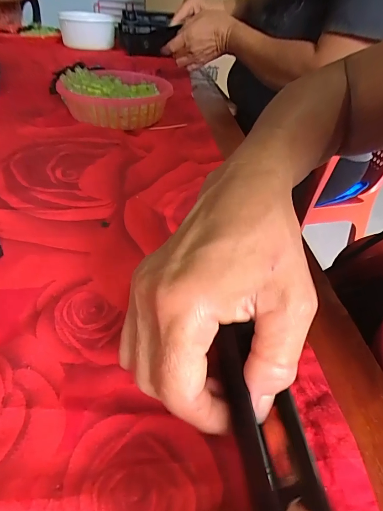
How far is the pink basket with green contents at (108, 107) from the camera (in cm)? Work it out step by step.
Endpoints: (57, 81), (171, 96)
Real size ≈ 18.0 cm
Size in the image = sqrt((171 - 57)^2 + (96 - 81)^2) = 115 px
Focal length ≈ 340 px
Depth = focal length * real size / size in the image = 340 * 18.0 / 115 = 53.2 cm
